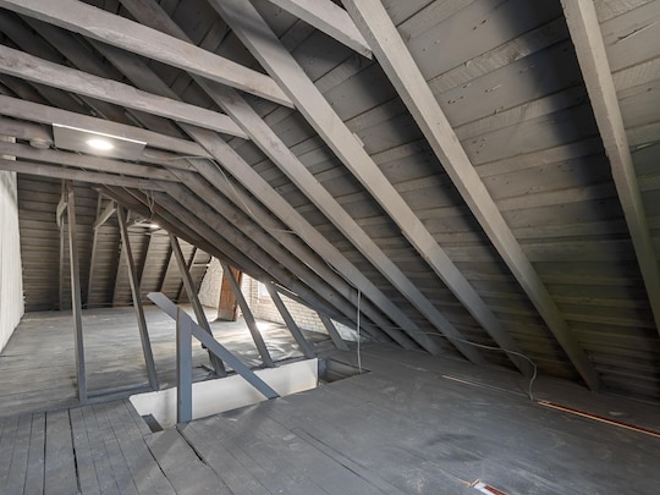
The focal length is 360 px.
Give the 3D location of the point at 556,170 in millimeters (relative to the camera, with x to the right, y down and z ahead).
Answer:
(1153, -387, 1807)

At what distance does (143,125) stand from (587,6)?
301 centimetres

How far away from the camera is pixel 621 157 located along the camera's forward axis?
4.90ft

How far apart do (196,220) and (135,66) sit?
2.23 meters

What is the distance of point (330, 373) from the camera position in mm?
4575

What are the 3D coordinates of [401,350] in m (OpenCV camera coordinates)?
(0.97, 1.39, 4.75)

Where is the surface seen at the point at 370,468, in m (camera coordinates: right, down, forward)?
(0.25, 1.33, 2.09)

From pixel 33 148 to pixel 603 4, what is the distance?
3.81 m

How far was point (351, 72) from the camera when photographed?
186 centimetres

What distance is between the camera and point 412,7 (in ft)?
4.91

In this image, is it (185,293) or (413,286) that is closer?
(413,286)

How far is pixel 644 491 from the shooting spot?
1803 mm

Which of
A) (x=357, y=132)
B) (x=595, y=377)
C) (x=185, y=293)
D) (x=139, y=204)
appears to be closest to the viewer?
(x=357, y=132)

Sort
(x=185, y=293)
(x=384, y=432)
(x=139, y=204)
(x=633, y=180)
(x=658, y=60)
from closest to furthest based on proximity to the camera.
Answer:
1. (x=658, y=60)
2. (x=633, y=180)
3. (x=384, y=432)
4. (x=139, y=204)
5. (x=185, y=293)

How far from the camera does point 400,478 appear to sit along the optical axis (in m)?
1.98

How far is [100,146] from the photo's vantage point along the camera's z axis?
2.64 m

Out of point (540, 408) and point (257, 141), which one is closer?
point (257, 141)

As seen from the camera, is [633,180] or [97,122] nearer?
[633,180]

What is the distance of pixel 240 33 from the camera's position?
1747 millimetres

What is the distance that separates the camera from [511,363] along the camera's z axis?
3.78 metres

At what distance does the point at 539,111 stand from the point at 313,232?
206cm

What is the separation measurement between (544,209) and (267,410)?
2.54m

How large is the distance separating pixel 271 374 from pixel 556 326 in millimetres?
3078
